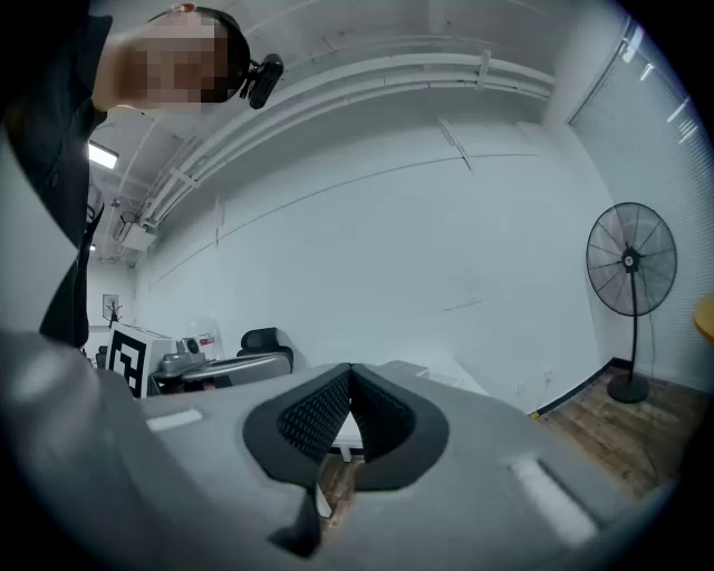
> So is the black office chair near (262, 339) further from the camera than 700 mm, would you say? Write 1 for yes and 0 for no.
1
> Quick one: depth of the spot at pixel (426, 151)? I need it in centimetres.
110.1 cm
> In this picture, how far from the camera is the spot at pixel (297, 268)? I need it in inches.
48.8 in
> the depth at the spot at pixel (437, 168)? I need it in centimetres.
106.3 cm
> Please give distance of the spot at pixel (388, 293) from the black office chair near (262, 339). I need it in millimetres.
1005 mm
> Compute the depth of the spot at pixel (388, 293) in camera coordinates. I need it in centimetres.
107.3 cm
